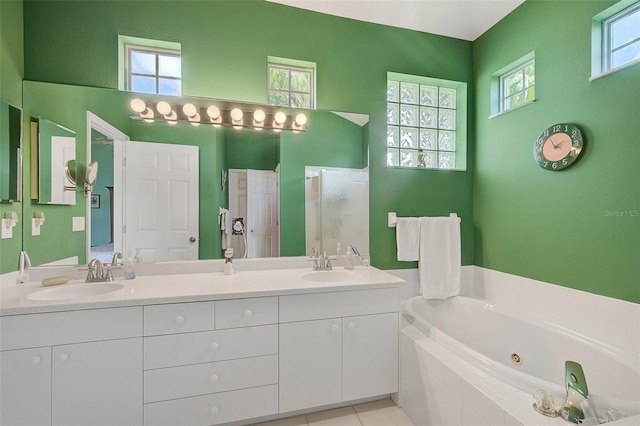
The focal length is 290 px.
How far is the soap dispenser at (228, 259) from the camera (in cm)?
205.3
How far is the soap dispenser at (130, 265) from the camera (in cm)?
189.2
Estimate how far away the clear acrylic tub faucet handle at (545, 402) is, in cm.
114.6
